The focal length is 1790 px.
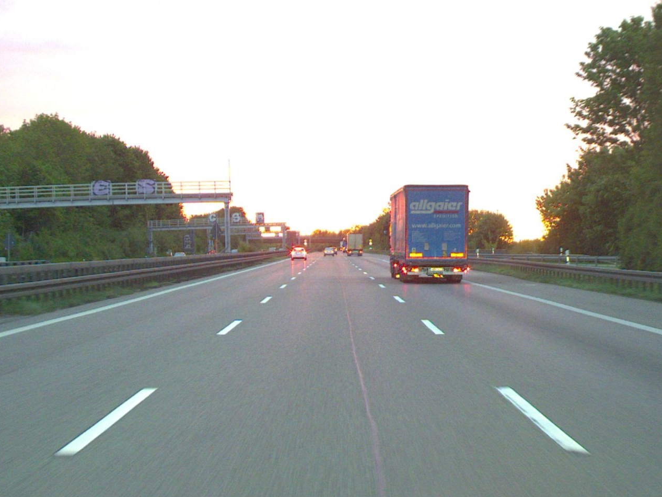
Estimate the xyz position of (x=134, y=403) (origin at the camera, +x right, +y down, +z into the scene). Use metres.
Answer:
(-2.00, 1.57, 18.25)

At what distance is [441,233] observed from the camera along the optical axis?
71711 millimetres

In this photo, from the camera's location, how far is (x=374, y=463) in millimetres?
13050

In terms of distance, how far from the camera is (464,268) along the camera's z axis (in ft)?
236

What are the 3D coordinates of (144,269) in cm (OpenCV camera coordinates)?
(-696, 78, 6702)

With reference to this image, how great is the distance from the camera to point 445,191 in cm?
7162

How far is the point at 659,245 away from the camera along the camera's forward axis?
74.4 metres

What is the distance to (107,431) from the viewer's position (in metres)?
15.3

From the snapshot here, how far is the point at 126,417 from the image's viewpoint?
16.7 m

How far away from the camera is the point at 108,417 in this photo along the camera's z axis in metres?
16.7

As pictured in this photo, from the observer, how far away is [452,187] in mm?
71533
